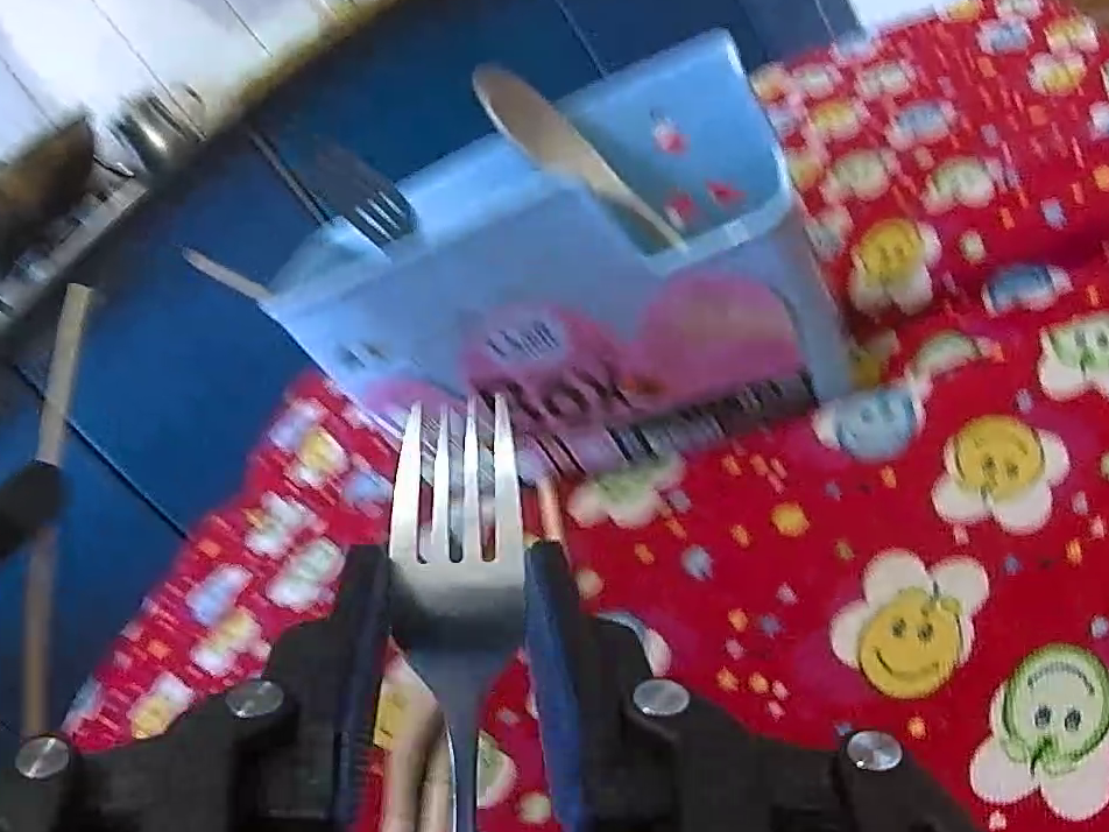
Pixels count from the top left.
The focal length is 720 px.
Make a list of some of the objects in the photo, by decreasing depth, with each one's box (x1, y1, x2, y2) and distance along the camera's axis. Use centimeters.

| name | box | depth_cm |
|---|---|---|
| blue kitchen cabinet | [72, 133, 318, 531] | 77.6 |
| wooden spoon | [473, 65, 685, 247] | 22.3 |

